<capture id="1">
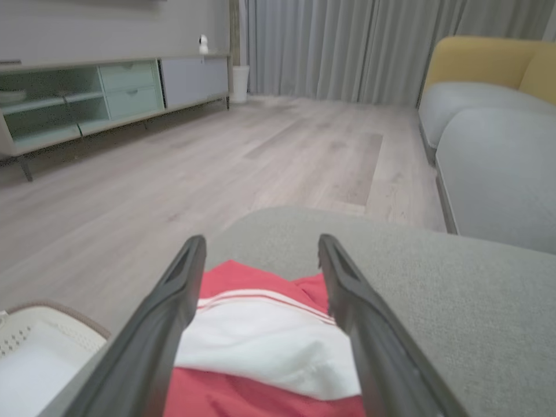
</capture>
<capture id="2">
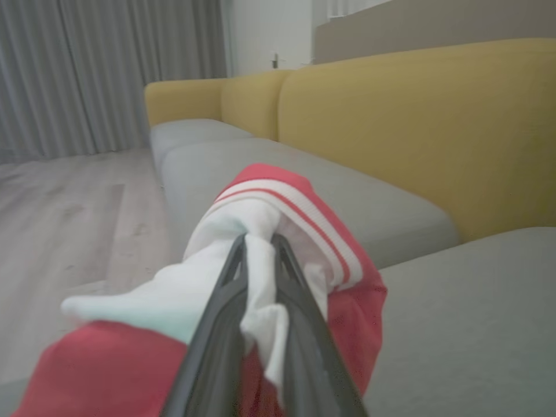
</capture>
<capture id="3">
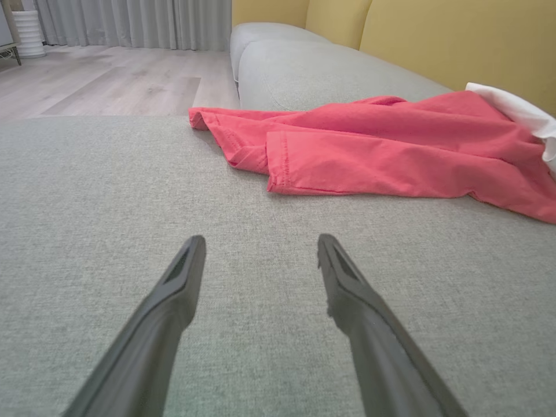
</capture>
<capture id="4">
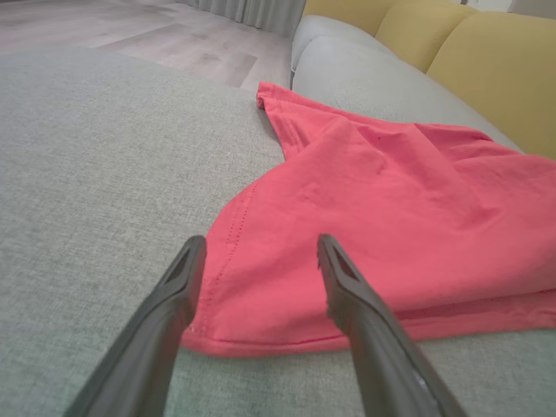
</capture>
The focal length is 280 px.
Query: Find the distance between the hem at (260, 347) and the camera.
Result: approximately 0.11 m
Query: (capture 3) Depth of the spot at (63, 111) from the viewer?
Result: approximately 1.35 m
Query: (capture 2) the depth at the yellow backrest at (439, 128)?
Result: approximately 0.68 m
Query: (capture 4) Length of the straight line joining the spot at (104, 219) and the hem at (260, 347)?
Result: approximately 0.10 m
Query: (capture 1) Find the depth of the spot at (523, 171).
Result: approximately 0.64 m
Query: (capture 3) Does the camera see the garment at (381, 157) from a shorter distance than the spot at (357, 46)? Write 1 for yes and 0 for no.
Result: 1
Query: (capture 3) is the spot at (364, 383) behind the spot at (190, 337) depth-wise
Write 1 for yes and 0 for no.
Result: 0
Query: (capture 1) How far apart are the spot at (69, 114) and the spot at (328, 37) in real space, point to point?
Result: approximately 2.76 m
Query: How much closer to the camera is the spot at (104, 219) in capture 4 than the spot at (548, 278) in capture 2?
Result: 0.21 m
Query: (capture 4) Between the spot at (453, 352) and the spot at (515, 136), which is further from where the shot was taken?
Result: the spot at (515, 136)
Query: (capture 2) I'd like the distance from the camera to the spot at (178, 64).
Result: approximately 3.09 m
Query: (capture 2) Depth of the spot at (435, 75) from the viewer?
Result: approximately 0.70 m
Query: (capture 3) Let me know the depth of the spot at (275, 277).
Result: approximately 0.16 m
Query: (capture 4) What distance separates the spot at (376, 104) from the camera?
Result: approximately 0.61 m
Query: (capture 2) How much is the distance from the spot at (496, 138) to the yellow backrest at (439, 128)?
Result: approximately 0.13 m
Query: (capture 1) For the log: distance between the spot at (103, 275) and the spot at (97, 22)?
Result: approximately 1.77 m
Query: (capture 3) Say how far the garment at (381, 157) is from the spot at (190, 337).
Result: approximately 0.20 m
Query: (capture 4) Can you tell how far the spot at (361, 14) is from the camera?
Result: approximately 2.36 m
